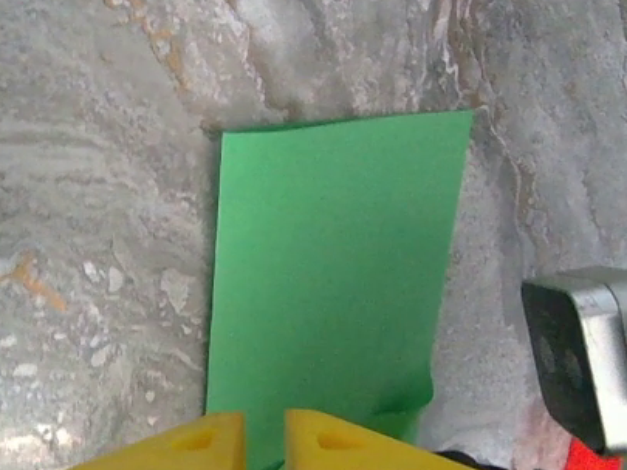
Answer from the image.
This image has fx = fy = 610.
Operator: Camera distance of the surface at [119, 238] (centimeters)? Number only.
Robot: 11.8
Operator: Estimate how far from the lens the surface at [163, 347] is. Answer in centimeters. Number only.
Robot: 13.4
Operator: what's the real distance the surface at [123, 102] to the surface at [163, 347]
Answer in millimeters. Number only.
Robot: 56
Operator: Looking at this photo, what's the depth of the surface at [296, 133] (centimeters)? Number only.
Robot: 14.1
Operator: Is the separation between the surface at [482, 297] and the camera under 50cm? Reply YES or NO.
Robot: YES
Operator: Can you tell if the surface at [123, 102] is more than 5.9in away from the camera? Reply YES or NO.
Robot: NO
